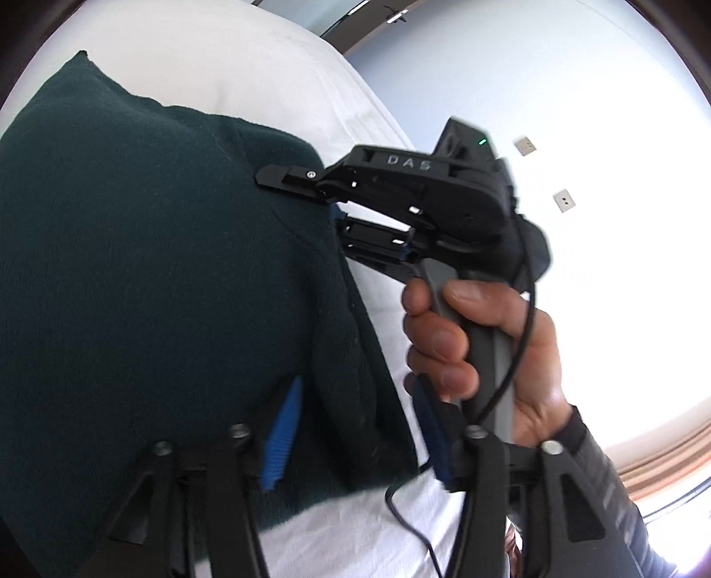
Find the distance between point [322, 138] and the camera. Use cm. A rough figure will do. Tell me briefly. Estimated at 27 centimeters.
Find the distance between point [299, 345] and the camera. Use cm. A rough figure will do. Tell me briefly. Estimated at 13 centimeters.
Find the distance between point [157, 202] and the camera. Use cm. A rough figure will do. Tell me briefly. Estimated at 9 centimeters.
Find the distance between point [428, 515] and the camera. Use cm. A rough figure will do. Tell me briefly. Estimated at 20 centimeters.
Find the distance between point [173, 263] and the camera. Use cm. A rough figure will do. Tell me briefly. Estimated at 10 centimeters.
